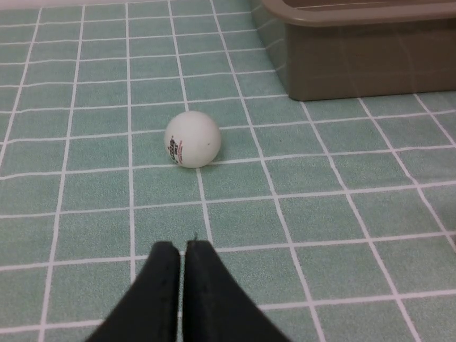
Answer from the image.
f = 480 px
how wide would u say the ball at (191, 131) is
3.8 cm
Checking: how far is the ball at (191, 131) from my camera right now?
31.4 cm
